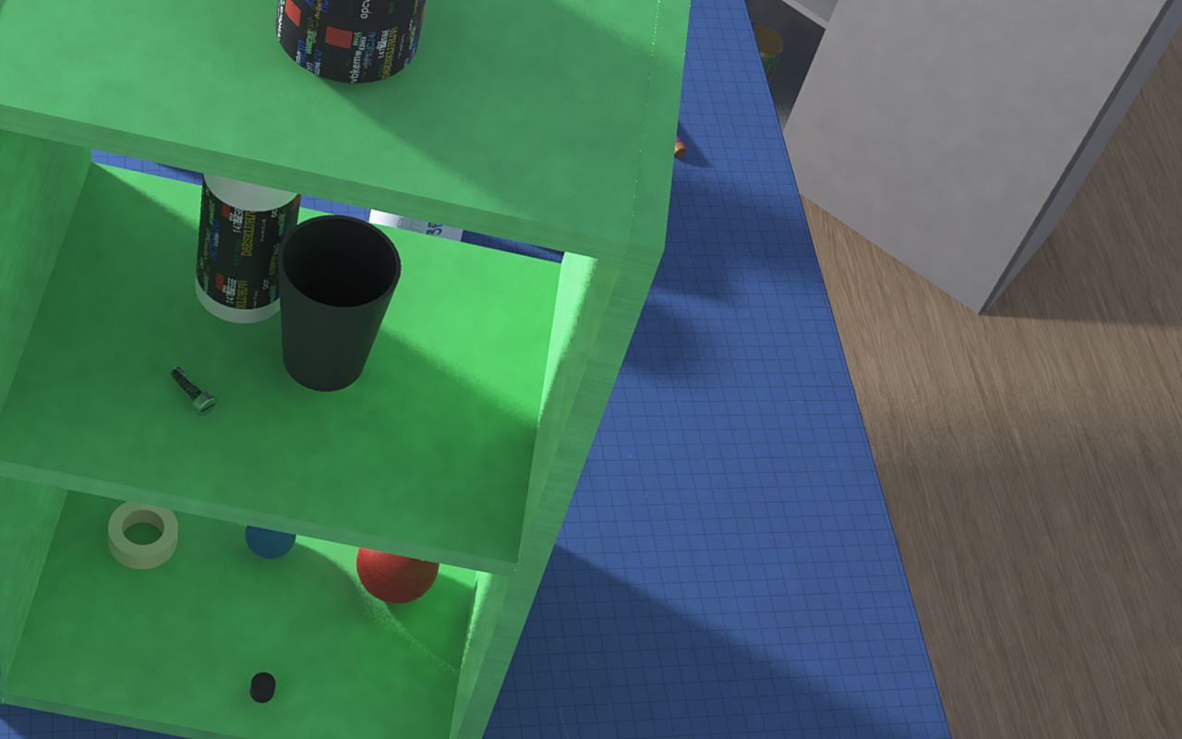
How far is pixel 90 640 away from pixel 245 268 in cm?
38.8

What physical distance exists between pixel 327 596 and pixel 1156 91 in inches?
97.48

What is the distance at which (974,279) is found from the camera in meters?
3.077

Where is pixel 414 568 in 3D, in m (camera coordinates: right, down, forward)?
(-0.136, 0.153, 1.482)

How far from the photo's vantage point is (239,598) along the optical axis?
4.909 ft

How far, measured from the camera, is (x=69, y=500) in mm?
1516

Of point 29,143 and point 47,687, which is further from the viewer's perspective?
point 47,687

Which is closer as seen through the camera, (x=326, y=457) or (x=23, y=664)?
(x=326, y=457)

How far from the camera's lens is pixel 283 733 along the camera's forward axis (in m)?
1.438

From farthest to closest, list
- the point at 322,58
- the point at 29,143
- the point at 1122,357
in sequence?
the point at 1122,357, the point at 29,143, the point at 322,58

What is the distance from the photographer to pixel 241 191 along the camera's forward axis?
3.802ft

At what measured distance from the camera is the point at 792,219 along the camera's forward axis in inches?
74.06

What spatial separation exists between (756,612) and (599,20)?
2.303ft

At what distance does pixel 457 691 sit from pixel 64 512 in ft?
1.111

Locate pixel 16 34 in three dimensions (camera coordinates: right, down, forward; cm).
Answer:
(-28.2, -16.4, 94.7)

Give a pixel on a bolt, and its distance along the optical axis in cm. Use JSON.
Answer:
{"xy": [199, 397], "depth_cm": 120.3}

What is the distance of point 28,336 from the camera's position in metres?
1.220

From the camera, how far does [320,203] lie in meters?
1.769

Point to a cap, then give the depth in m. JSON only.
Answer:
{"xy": [262, 687], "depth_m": 1.440}
